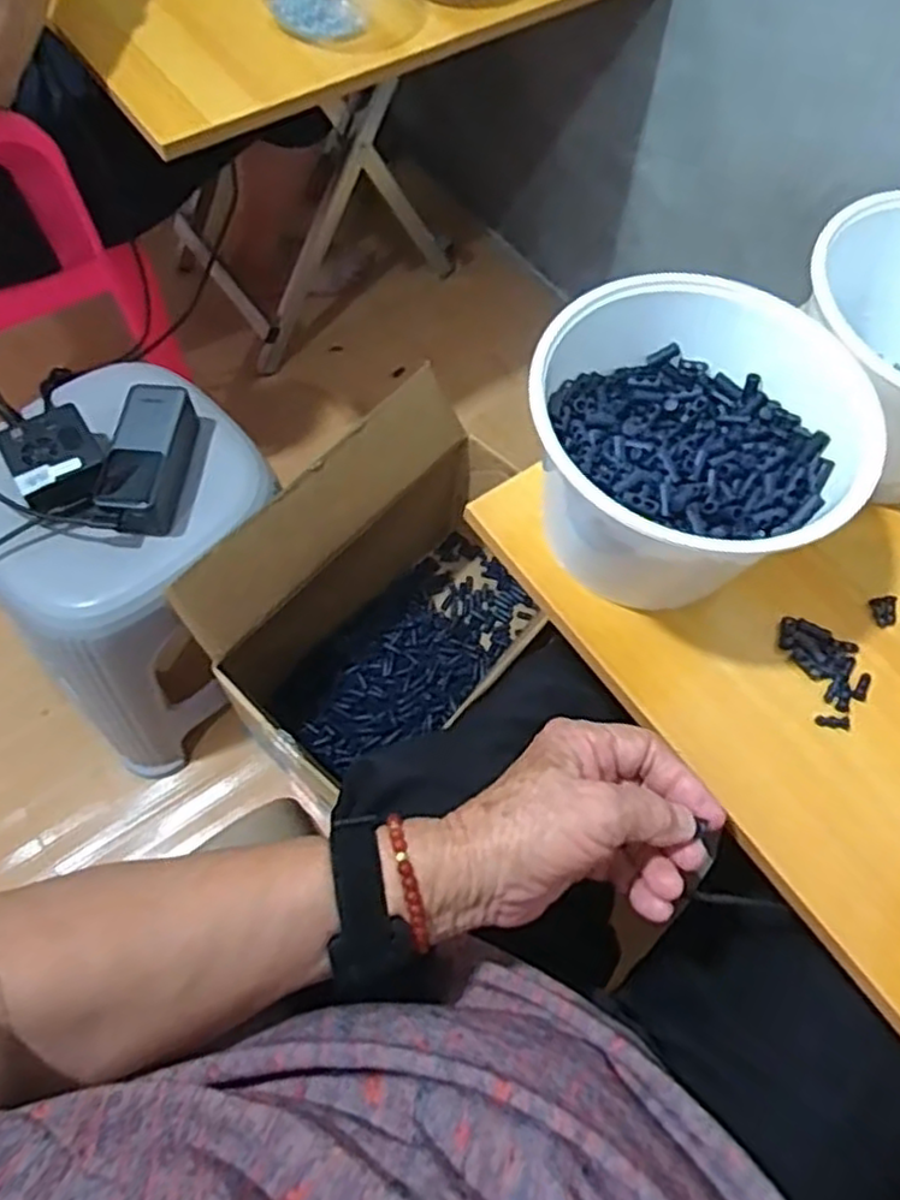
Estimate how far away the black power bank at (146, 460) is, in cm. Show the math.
Opposite edges: (167, 385), (127, 534)
Physical size ~ 13.7 cm
Size in pixels = sqrt((167 - 127)**2 + (534 - 385)**2) = 154 px
Focal length ~ 790 px
Depth = focal length * physical size / size in pixels = 790 * 13.7 / 154 = 70.3 cm
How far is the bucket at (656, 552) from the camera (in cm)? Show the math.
Opposite edges: (535, 432), (887, 432)
Physical size ~ 19.5 cm
Size in pixels = 887 - 535 = 352 px
Depth = focal length * physical size / size in pixels = 790 * 19.5 / 352 = 43.8 cm
